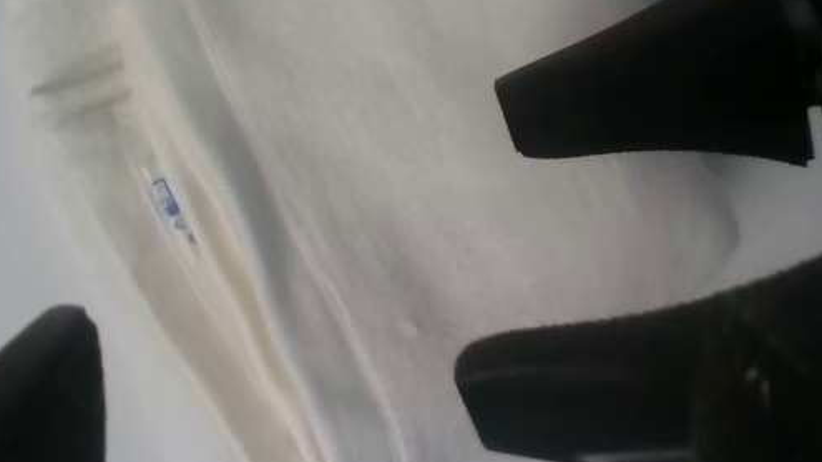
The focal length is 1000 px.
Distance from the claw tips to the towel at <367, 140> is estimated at 17.1 cm.
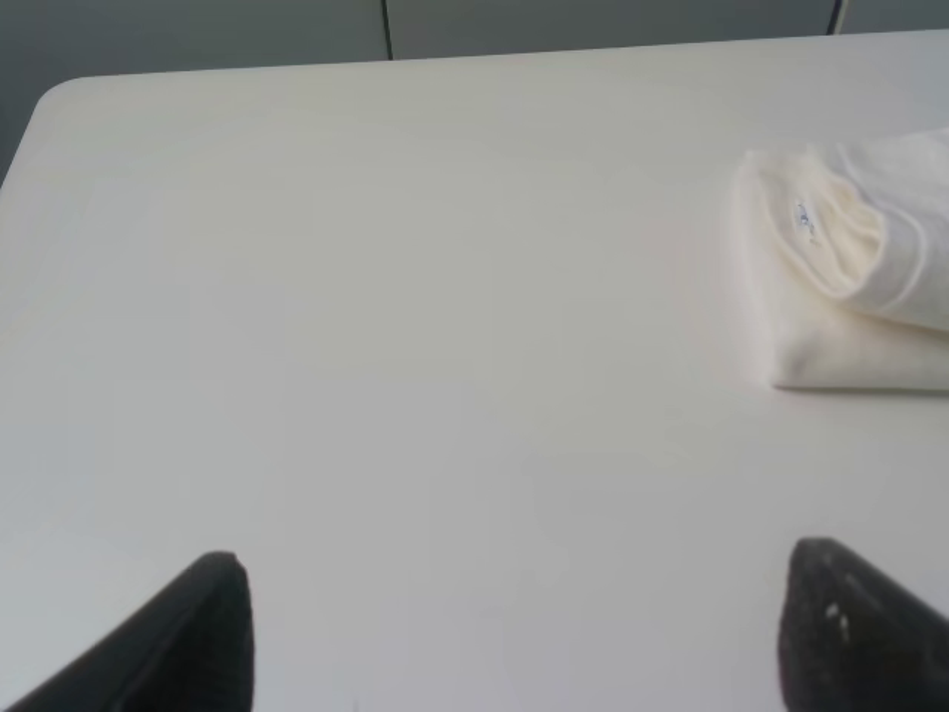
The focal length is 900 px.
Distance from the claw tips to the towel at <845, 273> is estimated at 37.2 cm.
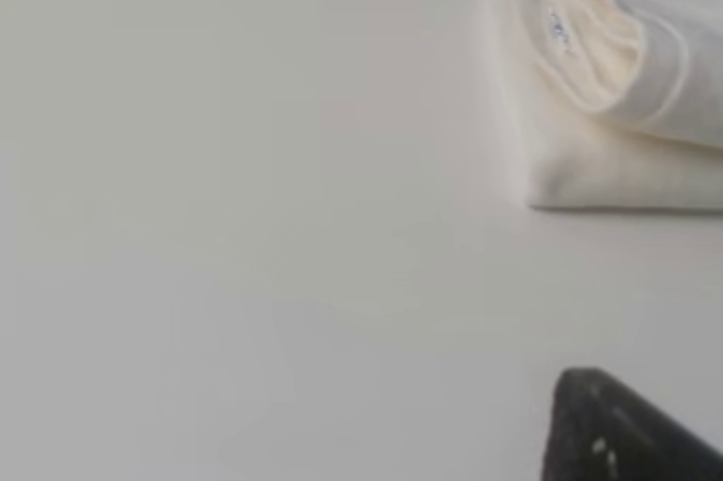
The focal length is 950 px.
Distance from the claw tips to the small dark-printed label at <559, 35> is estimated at 42.2 cm.
